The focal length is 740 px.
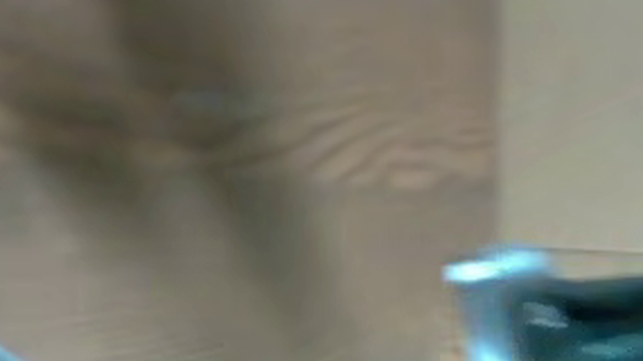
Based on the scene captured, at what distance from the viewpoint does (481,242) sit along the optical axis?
85.2 centimetres

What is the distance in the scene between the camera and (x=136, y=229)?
397 millimetres

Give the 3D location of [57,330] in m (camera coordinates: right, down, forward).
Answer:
(-0.132, 0.075, 0.351)

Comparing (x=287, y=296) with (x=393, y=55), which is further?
(x=393, y=55)

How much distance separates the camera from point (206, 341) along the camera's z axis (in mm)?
448

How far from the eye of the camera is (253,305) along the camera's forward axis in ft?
1.61

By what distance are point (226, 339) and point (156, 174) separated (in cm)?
12.3

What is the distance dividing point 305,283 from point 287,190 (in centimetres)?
7.3

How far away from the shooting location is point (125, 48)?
390 millimetres

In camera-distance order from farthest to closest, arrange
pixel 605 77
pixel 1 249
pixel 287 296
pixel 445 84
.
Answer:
1. pixel 605 77
2. pixel 445 84
3. pixel 287 296
4. pixel 1 249

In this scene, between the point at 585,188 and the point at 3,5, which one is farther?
the point at 585,188

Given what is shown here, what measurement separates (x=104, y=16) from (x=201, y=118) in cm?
9.2

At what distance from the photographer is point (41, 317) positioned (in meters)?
0.34

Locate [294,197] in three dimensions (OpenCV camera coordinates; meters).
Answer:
(-0.021, 0.012, 0.532)

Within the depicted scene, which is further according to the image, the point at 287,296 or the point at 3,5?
the point at 287,296

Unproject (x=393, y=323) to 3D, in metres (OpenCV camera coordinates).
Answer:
(0.063, 0.129, 0.669)

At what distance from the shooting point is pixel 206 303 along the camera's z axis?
1.470ft

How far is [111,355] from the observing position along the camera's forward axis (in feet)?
1.25

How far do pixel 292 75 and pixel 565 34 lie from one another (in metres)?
0.44

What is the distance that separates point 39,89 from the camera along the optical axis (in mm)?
342

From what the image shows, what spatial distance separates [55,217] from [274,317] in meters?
0.20

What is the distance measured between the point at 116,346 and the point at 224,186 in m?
0.13

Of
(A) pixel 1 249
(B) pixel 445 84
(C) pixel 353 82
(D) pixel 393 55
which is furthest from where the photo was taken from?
(B) pixel 445 84
